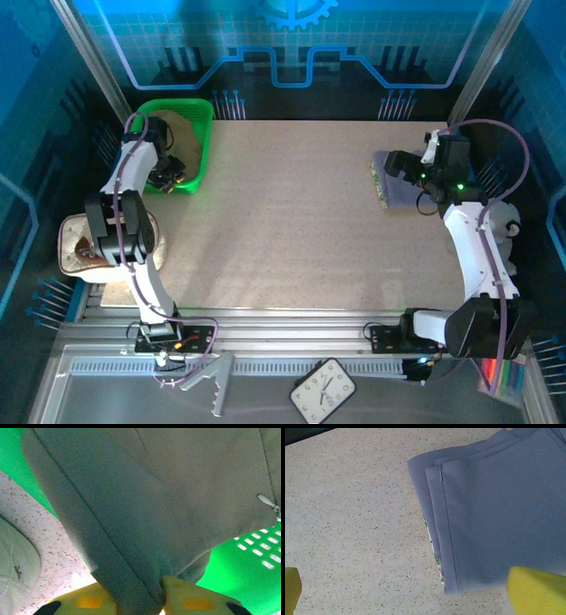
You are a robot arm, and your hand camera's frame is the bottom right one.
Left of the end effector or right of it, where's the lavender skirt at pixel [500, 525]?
My answer: right.
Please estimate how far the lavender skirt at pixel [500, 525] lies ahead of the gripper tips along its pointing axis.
It's 15.5 centimeters.
